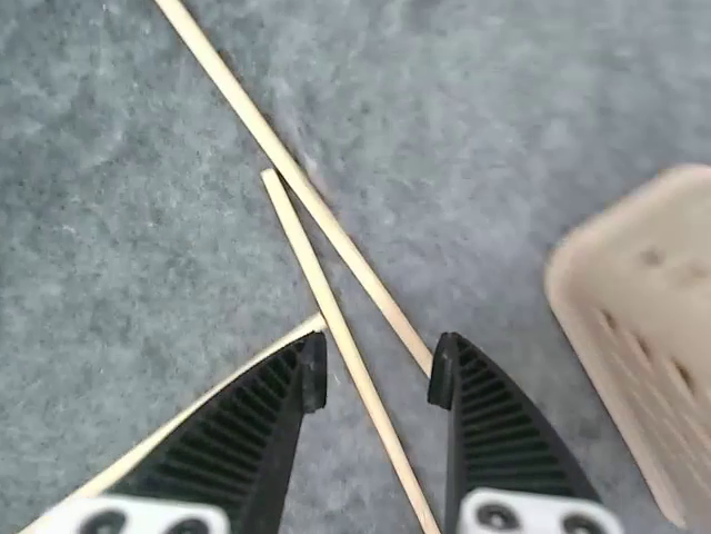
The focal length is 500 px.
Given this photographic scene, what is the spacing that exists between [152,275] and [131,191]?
0.090 ft

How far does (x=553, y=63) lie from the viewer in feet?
0.539

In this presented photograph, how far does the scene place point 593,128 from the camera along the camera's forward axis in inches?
6.71

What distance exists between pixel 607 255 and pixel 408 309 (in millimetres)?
69

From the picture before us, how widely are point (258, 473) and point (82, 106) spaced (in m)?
0.125

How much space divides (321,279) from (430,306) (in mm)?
40

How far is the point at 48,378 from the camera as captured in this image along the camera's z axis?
0.171 meters

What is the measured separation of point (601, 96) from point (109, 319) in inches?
7.11

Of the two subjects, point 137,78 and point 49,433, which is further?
point 49,433

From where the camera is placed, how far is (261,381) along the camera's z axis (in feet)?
0.363

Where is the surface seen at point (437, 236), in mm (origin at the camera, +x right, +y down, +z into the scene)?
(25, -11, 173)

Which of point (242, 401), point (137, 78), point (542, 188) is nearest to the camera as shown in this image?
point (242, 401)

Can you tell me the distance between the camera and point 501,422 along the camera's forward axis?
9.8 cm

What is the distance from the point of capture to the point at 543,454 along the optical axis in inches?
3.54

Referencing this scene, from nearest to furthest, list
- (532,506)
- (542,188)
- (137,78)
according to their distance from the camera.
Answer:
(532,506) → (137,78) → (542,188)

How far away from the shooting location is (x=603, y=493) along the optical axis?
20.9 cm

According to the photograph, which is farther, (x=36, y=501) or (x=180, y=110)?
(x=36, y=501)

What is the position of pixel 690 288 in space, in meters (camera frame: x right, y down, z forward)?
(0.085, 0.005, 0.132)

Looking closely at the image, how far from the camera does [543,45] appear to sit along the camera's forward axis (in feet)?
0.533

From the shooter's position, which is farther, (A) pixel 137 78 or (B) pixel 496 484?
(A) pixel 137 78

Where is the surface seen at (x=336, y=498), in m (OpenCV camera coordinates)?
(-0.012, 0.090, 0.195)

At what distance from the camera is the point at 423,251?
0.571 ft

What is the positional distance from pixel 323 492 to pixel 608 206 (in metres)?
0.149
